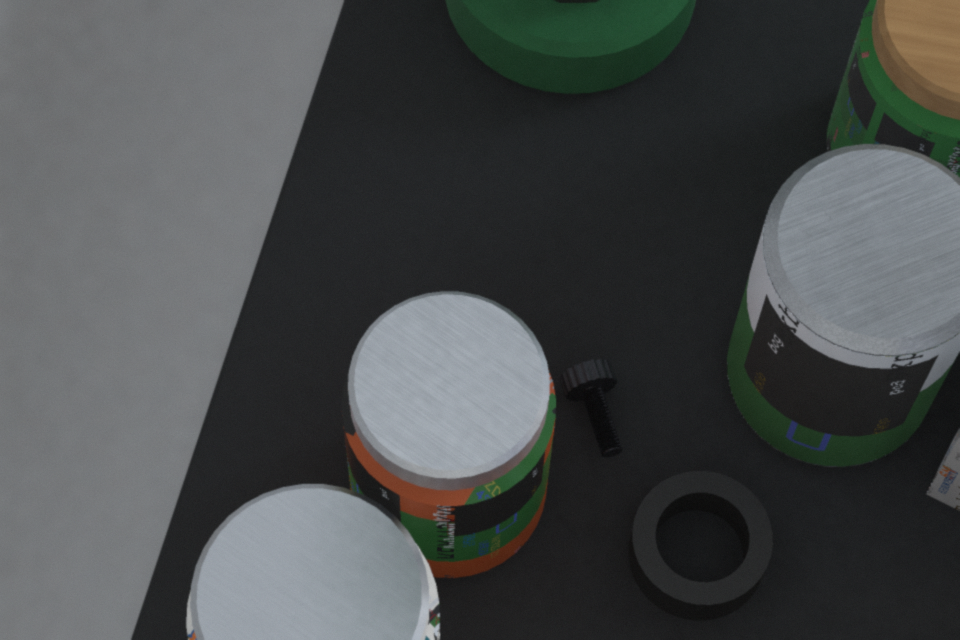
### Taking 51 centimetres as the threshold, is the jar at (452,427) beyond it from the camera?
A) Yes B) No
A) Yes

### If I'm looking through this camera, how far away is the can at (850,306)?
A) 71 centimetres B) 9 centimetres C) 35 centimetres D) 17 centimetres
A) 71 centimetres

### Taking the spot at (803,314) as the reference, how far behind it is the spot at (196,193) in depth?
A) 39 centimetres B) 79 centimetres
B) 79 centimetres

